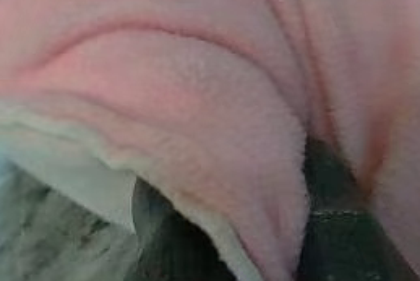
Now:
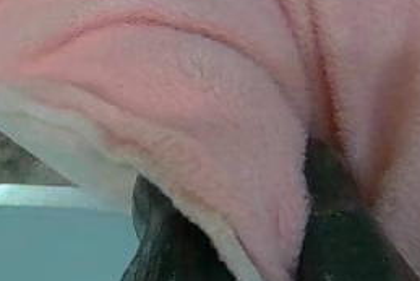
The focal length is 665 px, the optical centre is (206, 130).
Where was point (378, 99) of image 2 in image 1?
moved
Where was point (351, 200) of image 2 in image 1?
on the gripper
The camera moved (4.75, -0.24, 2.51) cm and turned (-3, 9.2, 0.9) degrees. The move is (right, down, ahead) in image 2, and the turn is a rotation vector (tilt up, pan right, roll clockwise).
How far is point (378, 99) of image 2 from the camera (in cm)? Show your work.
In image 1: it moved, so can't triangulate
Depth ≈ 9.7 cm
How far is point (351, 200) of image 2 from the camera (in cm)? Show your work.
In image 1: it moves with the camera, so can't triangulate
Depth ≈ 7.0 cm
